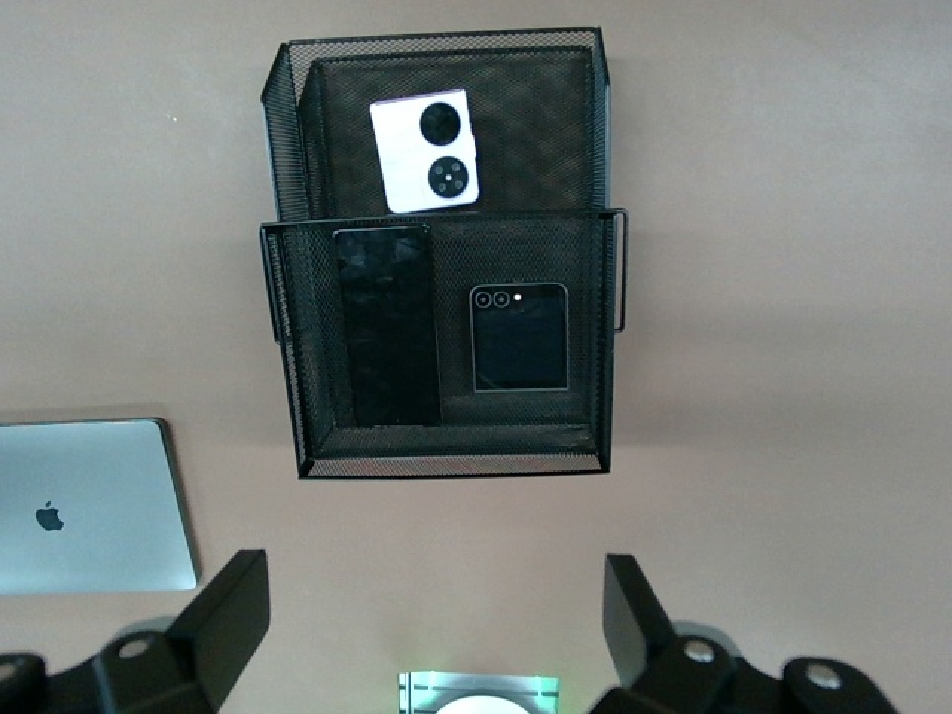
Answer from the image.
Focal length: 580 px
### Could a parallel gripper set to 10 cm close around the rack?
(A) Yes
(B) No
B

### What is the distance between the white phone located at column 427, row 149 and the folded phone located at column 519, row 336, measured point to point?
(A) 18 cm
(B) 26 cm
A

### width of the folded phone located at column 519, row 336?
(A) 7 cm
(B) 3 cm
A

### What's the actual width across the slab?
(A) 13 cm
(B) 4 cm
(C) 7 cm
C

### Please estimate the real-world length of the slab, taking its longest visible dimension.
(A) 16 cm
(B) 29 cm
A

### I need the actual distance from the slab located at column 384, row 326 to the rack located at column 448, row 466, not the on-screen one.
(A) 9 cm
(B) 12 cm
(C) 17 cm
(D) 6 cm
B

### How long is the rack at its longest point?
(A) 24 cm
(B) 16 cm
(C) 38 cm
C

